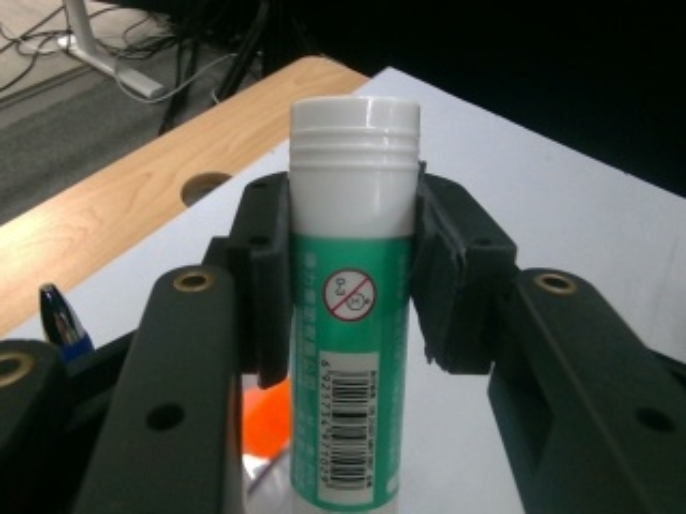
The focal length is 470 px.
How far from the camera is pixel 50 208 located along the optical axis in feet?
1.09

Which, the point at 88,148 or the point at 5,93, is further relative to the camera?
the point at 5,93

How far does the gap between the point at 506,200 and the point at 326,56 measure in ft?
3.85

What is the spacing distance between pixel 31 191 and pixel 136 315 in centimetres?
115.5

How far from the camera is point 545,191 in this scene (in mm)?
397

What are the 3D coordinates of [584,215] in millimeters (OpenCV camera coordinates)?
(193, -34, 383)

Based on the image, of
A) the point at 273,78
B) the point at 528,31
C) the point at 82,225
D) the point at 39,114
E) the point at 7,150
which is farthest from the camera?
the point at 39,114

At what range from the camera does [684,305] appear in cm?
33.4

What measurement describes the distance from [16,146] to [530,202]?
1417 mm

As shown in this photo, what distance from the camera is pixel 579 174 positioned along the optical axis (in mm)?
420

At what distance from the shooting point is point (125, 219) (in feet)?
1.11

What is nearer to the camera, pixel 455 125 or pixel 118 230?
pixel 118 230

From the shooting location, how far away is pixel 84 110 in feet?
4.63

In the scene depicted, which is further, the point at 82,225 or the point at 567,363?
the point at 82,225

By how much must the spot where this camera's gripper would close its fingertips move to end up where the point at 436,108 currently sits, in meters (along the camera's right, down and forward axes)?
(0.091, -0.140, 0.349)

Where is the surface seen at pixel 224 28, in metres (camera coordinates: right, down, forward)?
(-0.440, -0.844, 1.690)

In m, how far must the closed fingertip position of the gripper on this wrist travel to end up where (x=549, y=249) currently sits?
0.29

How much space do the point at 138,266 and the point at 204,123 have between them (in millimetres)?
191

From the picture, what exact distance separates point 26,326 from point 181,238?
102 millimetres

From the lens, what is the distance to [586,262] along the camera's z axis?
0.35 meters

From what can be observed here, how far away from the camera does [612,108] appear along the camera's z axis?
101.8 centimetres

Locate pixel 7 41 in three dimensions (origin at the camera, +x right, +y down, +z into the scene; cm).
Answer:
(-121.0, -77.8, 160.0)

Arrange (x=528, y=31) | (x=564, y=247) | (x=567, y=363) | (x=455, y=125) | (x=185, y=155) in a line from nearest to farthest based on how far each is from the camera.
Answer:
(x=567, y=363)
(x=564, y=247)
(x=185, y=155)
(x=455, y=125)
(x=528, y=31)

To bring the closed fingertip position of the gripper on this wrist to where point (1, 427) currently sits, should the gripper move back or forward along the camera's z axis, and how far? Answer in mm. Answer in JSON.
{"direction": "back", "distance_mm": 59}

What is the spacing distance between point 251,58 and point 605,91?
0.92 metres

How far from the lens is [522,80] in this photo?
1.10m

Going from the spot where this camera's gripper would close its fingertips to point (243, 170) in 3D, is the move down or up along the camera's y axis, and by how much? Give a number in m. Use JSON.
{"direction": "up", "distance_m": 0.069}
